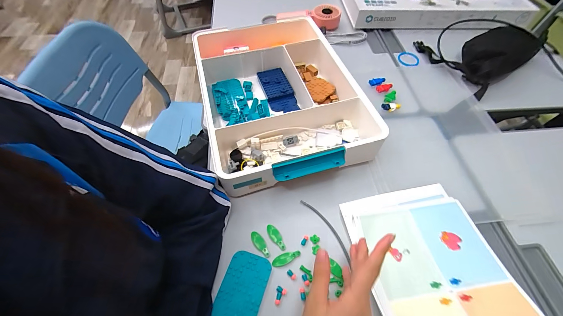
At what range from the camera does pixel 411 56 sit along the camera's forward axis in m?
0.65

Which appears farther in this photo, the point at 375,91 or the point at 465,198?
the point at 375,91

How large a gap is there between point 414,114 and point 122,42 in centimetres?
81.7

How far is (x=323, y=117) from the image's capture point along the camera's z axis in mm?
482

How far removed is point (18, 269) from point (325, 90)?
0.52 meters

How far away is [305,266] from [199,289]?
0.15 m

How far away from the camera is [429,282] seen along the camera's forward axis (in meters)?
0.34

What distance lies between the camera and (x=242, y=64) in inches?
22.44

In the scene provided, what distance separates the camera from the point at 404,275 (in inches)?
13.78

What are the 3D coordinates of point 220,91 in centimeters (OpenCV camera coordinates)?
(-14.0, -15.4, 55.2)

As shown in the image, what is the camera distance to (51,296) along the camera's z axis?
0.15 m

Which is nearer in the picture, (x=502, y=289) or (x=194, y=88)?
(x=502, y=289)

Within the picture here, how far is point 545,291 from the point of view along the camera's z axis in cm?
35.7

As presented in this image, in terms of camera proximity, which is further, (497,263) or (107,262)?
(497,263)

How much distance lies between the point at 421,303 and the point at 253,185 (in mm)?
291

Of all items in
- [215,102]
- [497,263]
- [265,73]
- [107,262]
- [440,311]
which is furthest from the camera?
[265,73]

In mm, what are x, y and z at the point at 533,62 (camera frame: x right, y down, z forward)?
(678, -256, 644)

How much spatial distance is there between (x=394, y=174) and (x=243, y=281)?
13.27 inches

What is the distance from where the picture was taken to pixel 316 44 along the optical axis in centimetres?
57.2

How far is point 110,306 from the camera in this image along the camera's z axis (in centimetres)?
19.1

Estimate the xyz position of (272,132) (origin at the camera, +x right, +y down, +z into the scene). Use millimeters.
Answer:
(-18, -50, 470)

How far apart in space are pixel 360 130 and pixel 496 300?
0.32 m

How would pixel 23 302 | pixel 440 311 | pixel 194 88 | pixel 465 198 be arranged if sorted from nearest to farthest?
pixel 23 302, pixel 440 311, pixel 465 198, pixel 194 88
